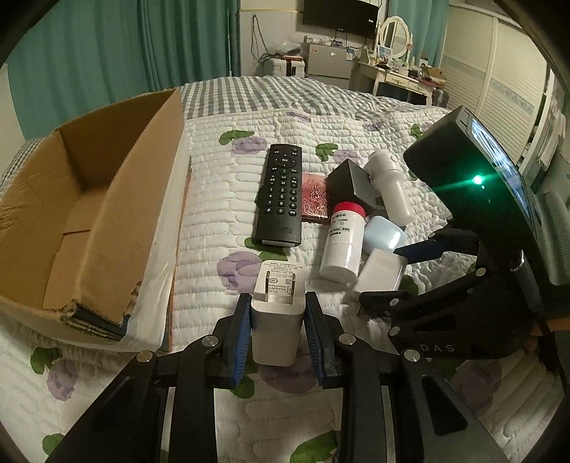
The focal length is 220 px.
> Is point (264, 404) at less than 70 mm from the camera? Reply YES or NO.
NO
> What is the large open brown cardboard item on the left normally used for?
Storing or shipping things
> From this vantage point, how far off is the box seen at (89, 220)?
192 mm
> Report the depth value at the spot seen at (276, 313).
101 mm
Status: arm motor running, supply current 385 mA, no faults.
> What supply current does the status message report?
The reported supply current is 385 mA.
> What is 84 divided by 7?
84 divided by 7 is 12.
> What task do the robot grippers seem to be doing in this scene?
Picking up small items from a bed
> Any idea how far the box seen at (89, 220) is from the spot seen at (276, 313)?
249 mm
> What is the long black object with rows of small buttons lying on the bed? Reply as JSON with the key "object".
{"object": "remote control"}
